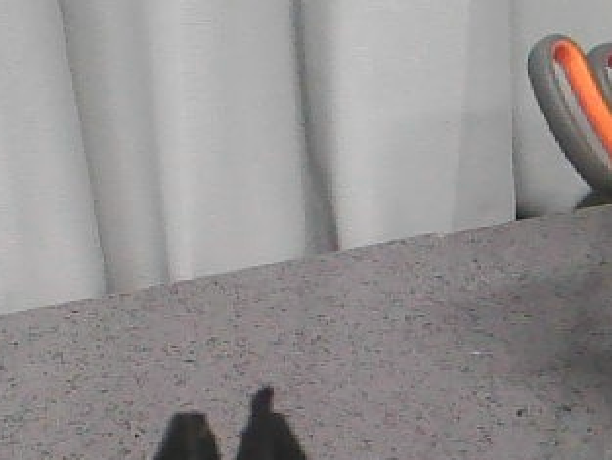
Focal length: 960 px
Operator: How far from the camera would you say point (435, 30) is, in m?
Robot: 0.569
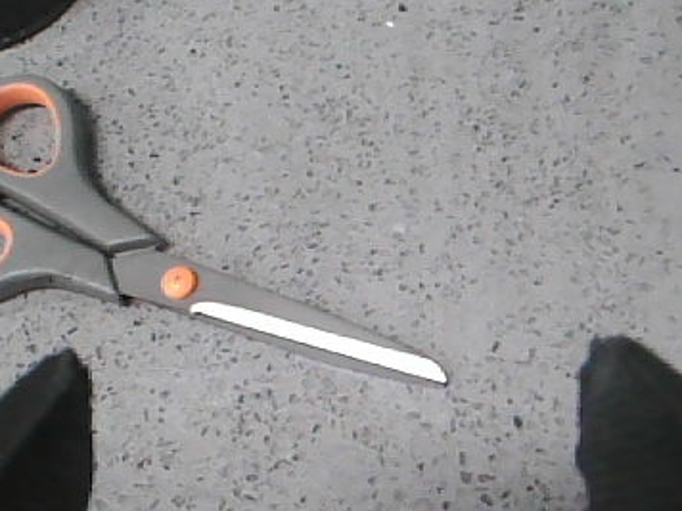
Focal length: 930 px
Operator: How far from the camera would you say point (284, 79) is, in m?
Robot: 0.314
